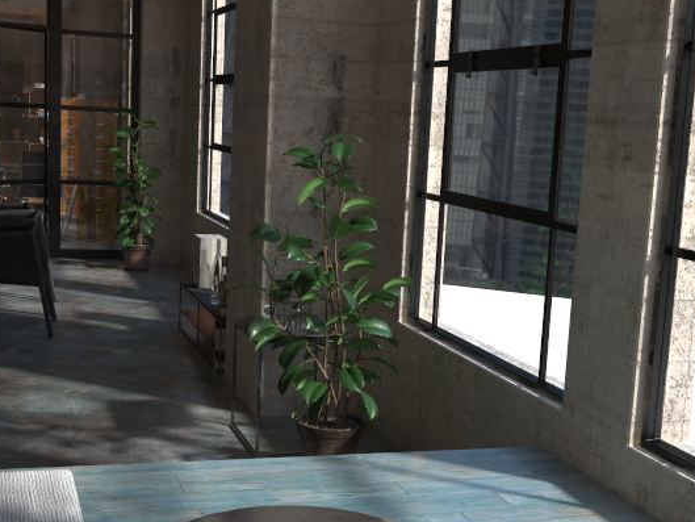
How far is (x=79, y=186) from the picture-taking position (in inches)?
484

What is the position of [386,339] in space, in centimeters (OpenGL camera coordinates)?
(18, -37, -542)

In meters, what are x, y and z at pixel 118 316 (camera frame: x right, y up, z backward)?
(-1.77, -0.43, -9.09)

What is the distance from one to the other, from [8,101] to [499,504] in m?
9.17

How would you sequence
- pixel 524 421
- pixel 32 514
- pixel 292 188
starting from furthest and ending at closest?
pixel 292 188, pixel 524 421, pixel 32 514

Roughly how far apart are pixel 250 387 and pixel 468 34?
2356 millimetres

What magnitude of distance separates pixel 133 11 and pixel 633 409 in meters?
9.56

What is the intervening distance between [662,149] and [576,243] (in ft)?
1.89

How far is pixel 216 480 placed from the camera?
371 cm

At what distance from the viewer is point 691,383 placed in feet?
11.5

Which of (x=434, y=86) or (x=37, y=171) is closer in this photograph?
(x=434, y=86)

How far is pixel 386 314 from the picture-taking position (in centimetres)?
600

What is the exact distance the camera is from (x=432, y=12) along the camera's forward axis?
563 centimetres

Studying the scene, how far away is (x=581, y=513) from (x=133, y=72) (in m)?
9.62

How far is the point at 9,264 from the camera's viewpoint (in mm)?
8007

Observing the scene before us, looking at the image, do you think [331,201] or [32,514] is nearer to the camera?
[32,514]

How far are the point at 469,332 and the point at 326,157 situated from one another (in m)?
1.52

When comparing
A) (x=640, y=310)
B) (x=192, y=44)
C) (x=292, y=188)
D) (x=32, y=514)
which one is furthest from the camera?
(x=192, y=44)

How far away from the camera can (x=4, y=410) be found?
6.16 metres

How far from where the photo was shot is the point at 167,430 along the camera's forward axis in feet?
19.4

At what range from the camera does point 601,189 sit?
3905 millimetres

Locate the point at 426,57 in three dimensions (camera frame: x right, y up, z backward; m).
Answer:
(0.38, 0.98, -5.66)

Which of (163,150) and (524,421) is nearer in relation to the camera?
(524,421)
